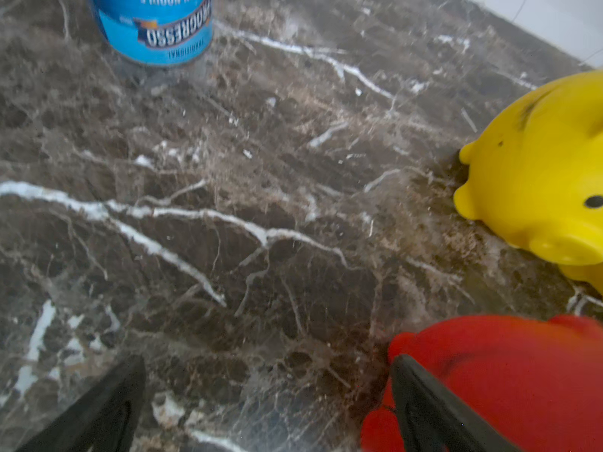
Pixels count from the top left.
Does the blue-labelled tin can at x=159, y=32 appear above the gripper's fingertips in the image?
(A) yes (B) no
A
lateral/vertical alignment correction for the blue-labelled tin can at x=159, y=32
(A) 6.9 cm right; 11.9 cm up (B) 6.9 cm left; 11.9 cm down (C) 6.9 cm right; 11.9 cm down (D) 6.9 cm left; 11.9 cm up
D
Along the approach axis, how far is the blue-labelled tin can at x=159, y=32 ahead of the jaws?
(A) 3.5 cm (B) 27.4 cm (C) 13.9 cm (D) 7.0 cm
C
